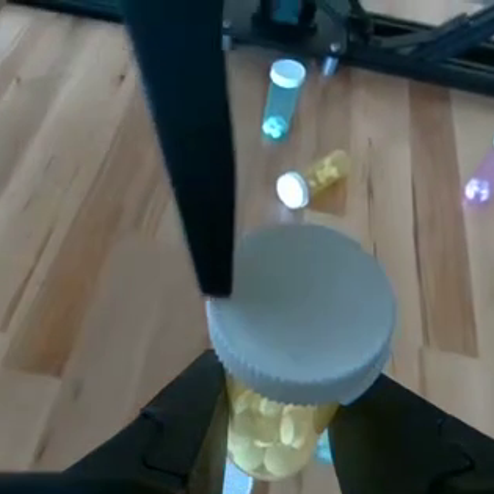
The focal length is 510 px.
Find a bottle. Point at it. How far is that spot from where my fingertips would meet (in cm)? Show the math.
Where the fingertips would meet: at (285, 375), depth ~ 11.0 cm
Bottle: at (303, 322), depth ~ 7.2 cm
Forward = object depth - fingertip depth = 7.2 - 11.0 = -3.8 cm
Right of the fingertips ~ -0.1 cm
Down from the fingertips ~ -1.4 cm
Straight-line distance = sqrt(forward**2 + right**2 + down**2) = sqrt((-3.8)**2 + (-0.1)**2 + (-1.4)**2) = 4.1 cm
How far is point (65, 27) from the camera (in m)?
0.493
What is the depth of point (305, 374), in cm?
6.9
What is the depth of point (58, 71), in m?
0.456
